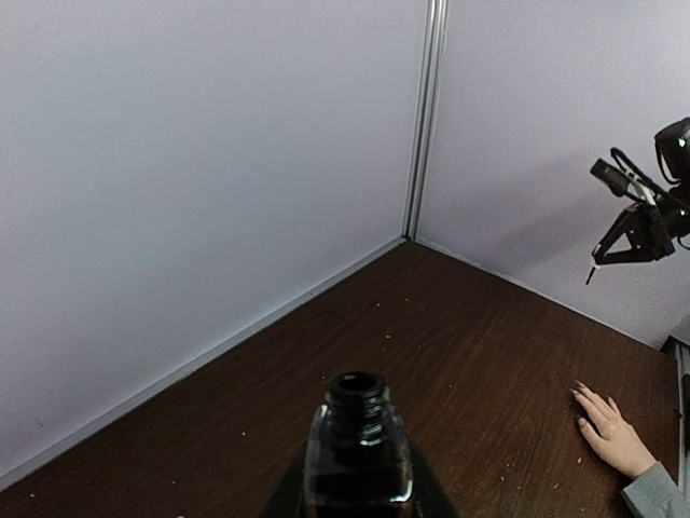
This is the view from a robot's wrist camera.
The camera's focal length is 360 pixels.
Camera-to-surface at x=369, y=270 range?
About 75.9 cm
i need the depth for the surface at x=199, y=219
About 45.3 cm
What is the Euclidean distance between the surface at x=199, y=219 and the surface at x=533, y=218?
About 65.5 cm
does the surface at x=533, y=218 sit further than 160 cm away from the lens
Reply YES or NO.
NO
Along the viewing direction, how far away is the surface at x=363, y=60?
About 57.3 cm
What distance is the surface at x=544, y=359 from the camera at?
About 55.3 cm
